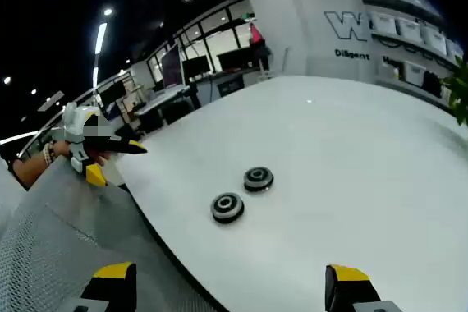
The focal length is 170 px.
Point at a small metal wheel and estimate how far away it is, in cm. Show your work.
Location: (227, 205)
Endpoints: (211, 208), (243, 208)
Apparent span = 243 - 211 = 32 px
Physical span ≈ 4.2 cm
Distance = focal length · physical span / apparent span = 170 · 4.2 / 32 = 22.3 cm
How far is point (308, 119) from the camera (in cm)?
38.8
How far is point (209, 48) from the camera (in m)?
2.281
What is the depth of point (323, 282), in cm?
13.8
